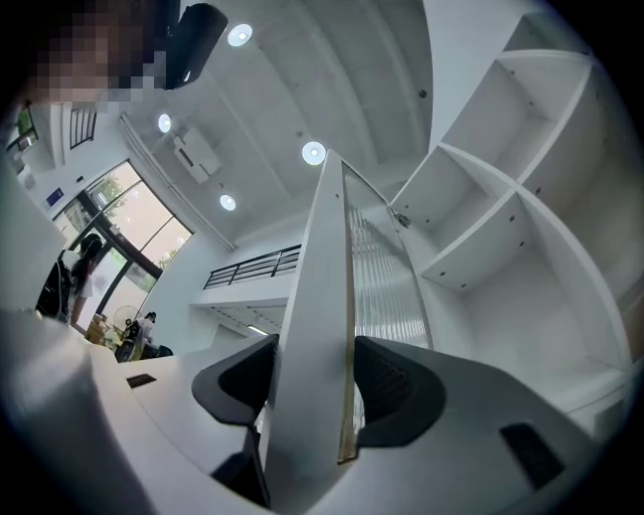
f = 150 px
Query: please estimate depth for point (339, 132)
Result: 3.07 m
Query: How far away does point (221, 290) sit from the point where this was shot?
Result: 3.26 m
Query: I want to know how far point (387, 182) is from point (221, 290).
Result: 4.65 m
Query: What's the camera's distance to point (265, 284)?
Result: 2.67 m
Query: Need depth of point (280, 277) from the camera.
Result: 2.58 m
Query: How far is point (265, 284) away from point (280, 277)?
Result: 0.35 m
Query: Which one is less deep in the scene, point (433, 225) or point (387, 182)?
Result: Point (433, 225)
